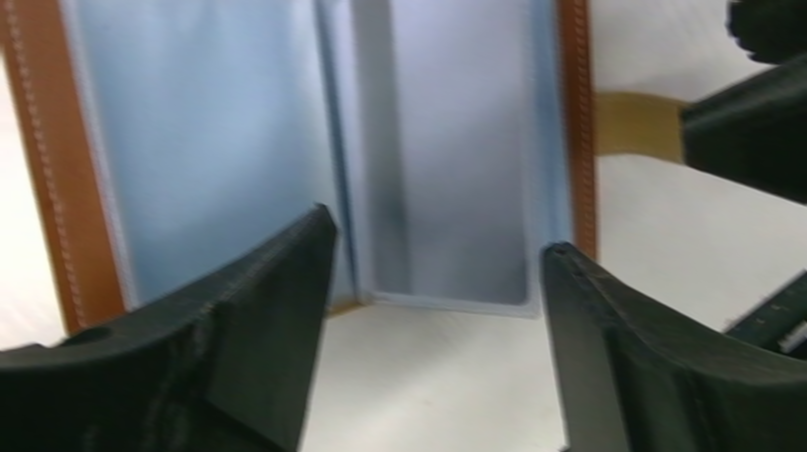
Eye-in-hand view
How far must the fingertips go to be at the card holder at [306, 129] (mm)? 51 mm.
